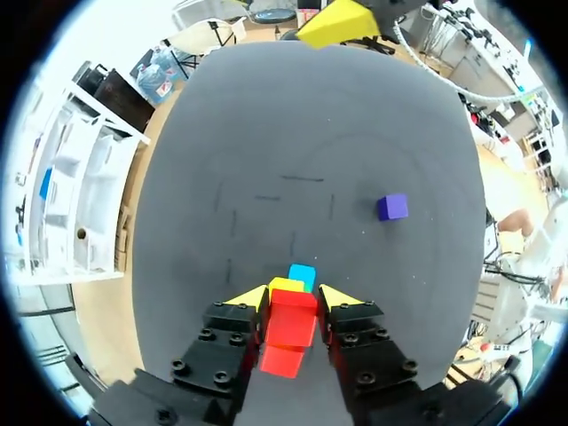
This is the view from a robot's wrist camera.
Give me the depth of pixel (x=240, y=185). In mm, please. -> 259 millimeters
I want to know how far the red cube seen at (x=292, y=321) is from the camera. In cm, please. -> 10.8 centimeters
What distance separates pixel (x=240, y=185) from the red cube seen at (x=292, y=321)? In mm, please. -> 203 millimeters
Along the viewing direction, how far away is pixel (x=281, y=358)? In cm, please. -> 11.4 centimeters
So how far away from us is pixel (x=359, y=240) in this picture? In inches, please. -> 9.4 inches
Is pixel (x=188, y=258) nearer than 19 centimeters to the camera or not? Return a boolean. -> False
